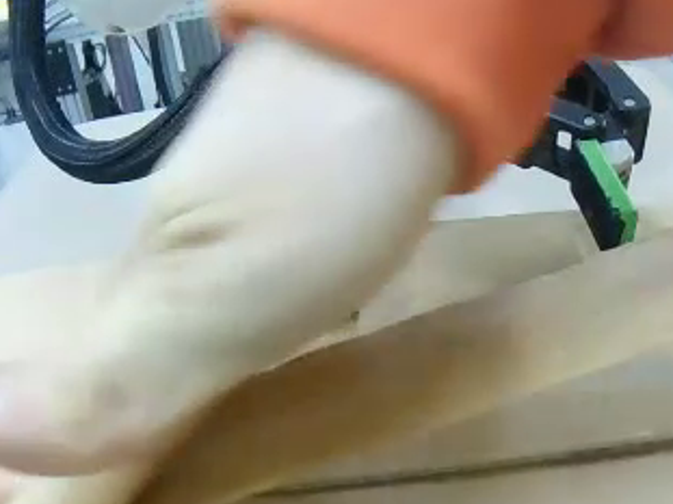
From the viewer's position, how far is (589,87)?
0.279m

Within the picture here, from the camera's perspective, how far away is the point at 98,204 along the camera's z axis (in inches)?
23.35

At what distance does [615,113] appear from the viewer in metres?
0.259

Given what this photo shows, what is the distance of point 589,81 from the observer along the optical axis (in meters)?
0.275

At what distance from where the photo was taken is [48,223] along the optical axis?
0.577 meters
